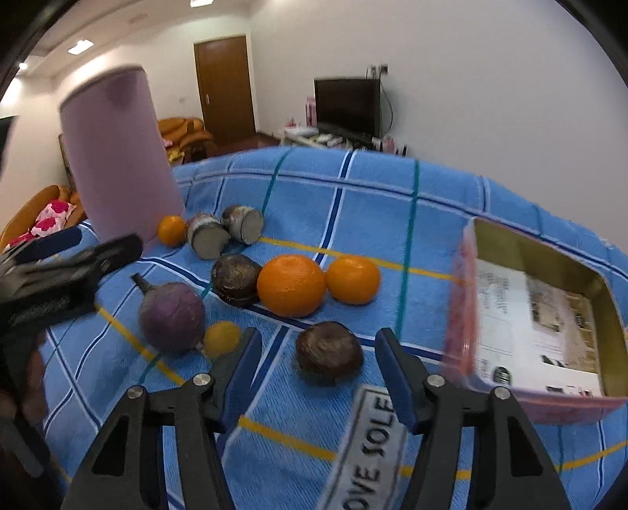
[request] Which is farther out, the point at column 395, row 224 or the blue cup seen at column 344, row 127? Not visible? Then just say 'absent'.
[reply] absent
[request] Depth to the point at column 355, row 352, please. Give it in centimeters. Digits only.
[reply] 12.5
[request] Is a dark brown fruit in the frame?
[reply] yep
